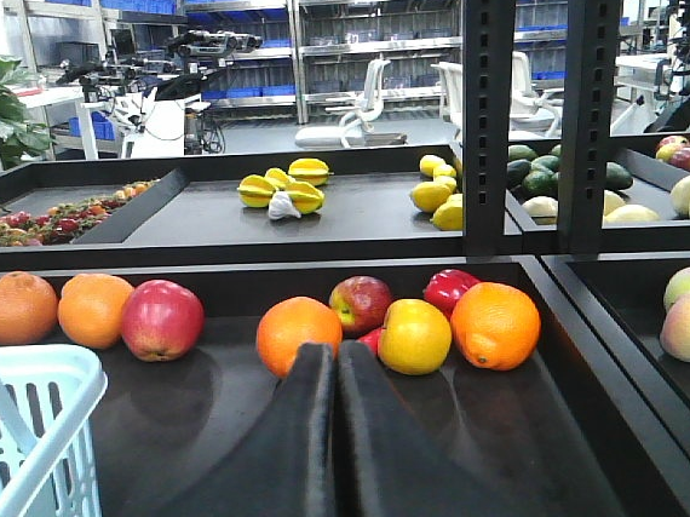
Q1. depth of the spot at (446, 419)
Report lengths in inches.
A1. 23.3in

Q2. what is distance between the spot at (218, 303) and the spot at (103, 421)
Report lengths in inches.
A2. 9.5in

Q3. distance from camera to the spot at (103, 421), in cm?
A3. 61.6cm

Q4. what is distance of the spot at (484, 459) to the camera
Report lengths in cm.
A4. 53.7cm

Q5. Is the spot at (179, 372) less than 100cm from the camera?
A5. yes

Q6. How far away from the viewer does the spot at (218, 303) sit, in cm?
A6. 82.2cm

